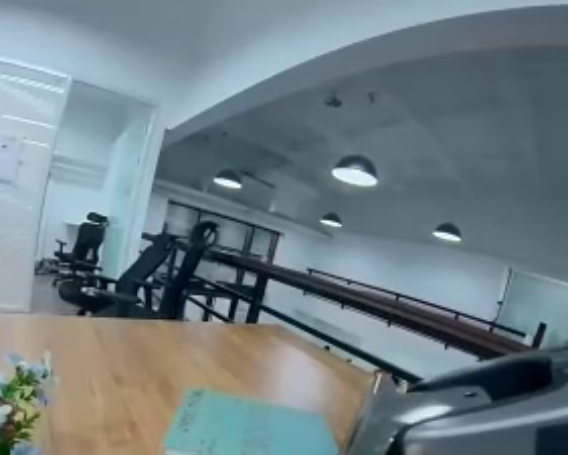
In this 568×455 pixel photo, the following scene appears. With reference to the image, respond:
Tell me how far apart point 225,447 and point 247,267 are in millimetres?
1451

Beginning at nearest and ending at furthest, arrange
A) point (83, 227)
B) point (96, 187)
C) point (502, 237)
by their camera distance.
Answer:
point (83, 227), point (96, 187), point (502, 237)

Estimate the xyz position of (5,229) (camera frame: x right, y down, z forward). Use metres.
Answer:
(-2.597, -0.136, 2.257)

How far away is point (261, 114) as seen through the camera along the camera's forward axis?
4.587 m

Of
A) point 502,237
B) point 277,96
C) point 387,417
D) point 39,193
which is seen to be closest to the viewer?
point 387,417

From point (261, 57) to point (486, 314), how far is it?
18.054 ft

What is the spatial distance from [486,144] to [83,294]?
4.496m

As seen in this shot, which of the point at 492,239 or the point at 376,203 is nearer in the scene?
the point at 492,239

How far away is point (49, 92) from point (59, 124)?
347mm

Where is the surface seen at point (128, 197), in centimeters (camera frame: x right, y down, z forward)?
(-174.1, -40.5, 326.7)

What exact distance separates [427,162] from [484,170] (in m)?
0.811

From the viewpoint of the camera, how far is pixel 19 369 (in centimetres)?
16.7

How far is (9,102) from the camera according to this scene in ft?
7.440

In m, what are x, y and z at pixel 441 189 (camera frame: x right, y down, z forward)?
(2.750, -0.755, 5.250)

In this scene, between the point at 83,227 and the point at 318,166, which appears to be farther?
the point at 318,166

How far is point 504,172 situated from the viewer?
3.888 meters

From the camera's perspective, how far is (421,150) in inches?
167.73

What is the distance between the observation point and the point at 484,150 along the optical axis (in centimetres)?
364.8

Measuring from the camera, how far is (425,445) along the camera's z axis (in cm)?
10.5

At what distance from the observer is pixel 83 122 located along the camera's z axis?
385.6 cm

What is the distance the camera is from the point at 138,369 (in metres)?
0.514

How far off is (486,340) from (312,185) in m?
5.451

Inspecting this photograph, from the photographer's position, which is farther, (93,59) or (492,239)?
(492,239)
